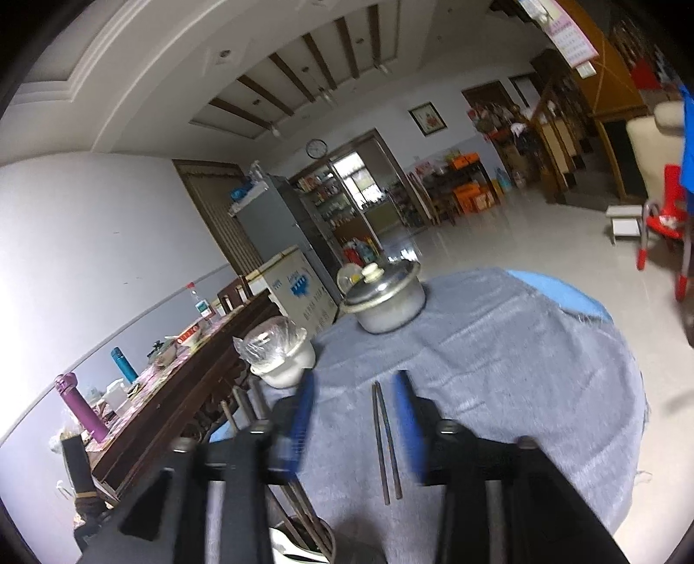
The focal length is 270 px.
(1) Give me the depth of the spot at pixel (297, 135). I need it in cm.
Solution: 399.5 cm
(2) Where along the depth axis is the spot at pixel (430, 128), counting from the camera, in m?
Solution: 3.733 m
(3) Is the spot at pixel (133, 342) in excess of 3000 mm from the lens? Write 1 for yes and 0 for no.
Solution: 0
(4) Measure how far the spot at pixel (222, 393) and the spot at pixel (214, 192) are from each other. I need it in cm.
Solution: 294.5 cm
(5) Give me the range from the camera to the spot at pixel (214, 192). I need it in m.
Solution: 2.748 m
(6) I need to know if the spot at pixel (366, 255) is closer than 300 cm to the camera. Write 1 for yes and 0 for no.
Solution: 0
